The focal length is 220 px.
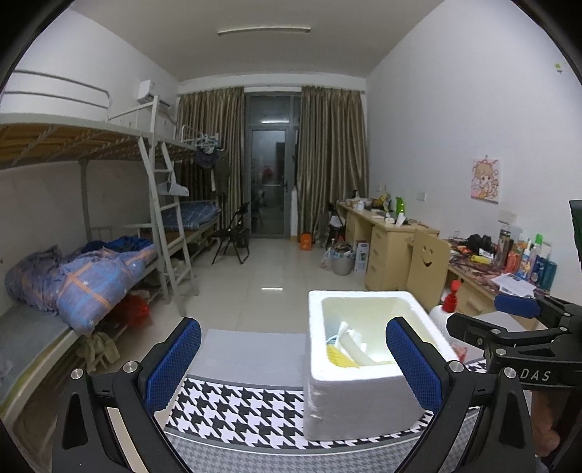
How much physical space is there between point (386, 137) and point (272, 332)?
288.1cm

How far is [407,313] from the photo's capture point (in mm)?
306

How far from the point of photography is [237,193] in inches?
140.38

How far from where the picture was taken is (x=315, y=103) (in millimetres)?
3140

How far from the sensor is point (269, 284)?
2349 mm

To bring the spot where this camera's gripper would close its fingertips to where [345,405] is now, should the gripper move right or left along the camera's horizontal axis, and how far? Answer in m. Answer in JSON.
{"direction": "right", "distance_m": 0.057}

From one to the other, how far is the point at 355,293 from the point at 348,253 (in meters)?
2.234

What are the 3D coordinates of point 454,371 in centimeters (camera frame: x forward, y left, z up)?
(6.0, -6.2, -4.5)

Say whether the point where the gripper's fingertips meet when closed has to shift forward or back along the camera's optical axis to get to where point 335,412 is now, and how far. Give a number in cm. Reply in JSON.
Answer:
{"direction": "forward", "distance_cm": 7.1}

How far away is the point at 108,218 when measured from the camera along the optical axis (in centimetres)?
192.1

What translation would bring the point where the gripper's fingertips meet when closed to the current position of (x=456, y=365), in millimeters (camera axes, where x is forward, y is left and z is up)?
(-68, -65, -10)

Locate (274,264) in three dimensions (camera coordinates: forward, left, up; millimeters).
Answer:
(2875, 235, -146)

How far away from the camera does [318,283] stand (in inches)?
93.65

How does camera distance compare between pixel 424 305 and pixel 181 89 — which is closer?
pixel 424 305

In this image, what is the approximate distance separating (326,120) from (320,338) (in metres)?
3.820

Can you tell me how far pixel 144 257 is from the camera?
140.4 cm

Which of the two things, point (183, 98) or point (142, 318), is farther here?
point (183, 98)

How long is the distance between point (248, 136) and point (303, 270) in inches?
97.58

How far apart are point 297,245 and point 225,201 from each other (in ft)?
4.649

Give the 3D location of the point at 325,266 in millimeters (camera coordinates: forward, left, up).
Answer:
(2763, -409, -169)

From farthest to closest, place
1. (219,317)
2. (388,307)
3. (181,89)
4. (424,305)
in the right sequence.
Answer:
(181,89) > (219,317) > (424,305) > (388,307)

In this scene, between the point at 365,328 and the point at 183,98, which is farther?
the point at 183,98

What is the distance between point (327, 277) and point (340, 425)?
7.708 feet

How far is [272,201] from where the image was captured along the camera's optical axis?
3.844 metres

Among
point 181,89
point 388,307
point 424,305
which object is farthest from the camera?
point 181,89

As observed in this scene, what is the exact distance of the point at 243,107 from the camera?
3140mm

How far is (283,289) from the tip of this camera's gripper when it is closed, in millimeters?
2156
